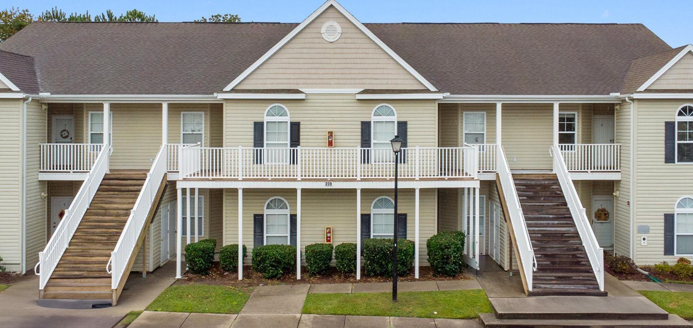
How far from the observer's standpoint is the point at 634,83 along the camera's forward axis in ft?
58.9

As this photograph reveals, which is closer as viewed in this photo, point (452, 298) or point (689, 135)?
point (452, 298)

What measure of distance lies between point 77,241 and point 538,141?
14852 mm

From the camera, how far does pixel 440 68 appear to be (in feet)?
64.2

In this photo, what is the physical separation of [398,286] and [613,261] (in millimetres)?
6811

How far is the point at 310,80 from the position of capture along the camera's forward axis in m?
17.1

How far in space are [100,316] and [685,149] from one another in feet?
56.9

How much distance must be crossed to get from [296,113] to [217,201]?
4.57m

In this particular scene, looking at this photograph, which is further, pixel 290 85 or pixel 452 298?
pixel 290 85

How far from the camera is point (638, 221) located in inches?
688

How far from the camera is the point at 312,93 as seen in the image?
17189mm

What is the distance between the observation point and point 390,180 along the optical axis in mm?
16391

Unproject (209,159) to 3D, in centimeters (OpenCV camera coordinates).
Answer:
(-415, -13, 1645)

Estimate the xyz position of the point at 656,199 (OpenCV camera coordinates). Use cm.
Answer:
(958, 109, 1751)

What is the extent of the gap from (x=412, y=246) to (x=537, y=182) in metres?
4.69

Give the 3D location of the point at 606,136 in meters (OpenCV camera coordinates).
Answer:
(8.98, -0.94, 19.50)

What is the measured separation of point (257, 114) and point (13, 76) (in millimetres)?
7744

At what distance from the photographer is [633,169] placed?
17.6 meters

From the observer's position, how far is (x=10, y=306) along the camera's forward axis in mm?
12974

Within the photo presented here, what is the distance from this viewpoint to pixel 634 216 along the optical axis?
17510 mm

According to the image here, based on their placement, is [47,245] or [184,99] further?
[184,99]
